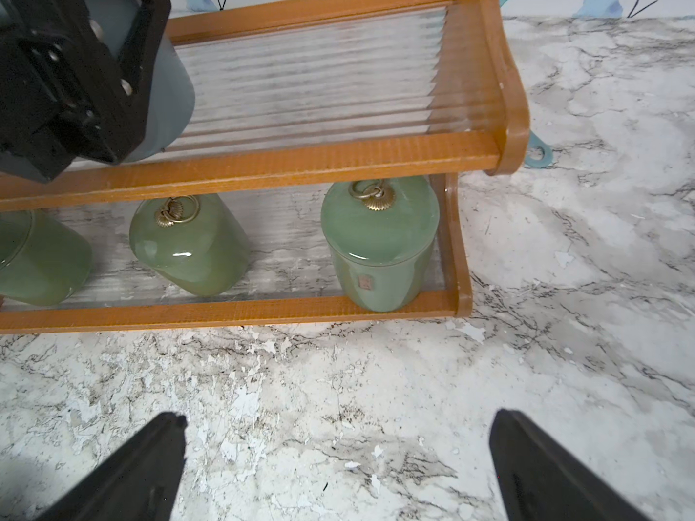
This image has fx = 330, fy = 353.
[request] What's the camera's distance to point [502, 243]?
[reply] Somewhere near 31.6 centimetres.
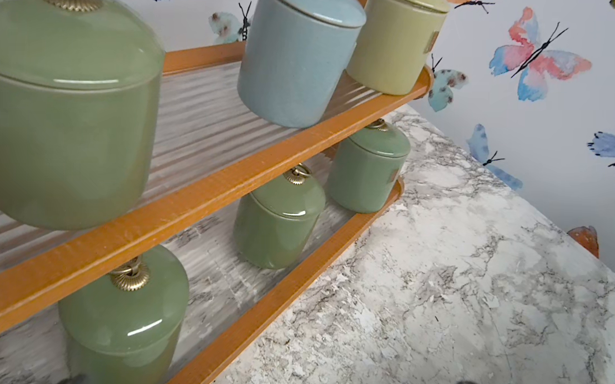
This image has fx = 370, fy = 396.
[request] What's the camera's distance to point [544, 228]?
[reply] Somewhere near 66.9 centimetres.
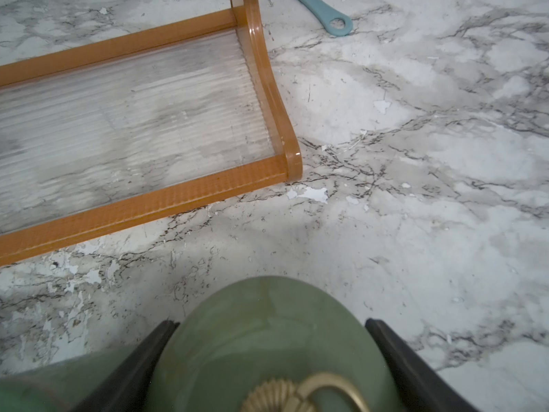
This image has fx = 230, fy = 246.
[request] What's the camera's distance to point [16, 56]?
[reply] Somewhere near 24.3 centimetres.
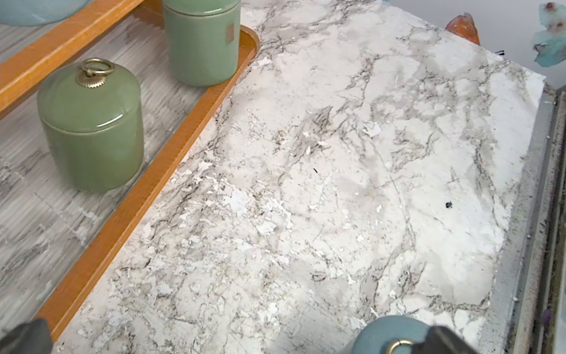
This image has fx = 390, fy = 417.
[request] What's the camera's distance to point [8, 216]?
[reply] Somewhere near 29.1 centimetres.
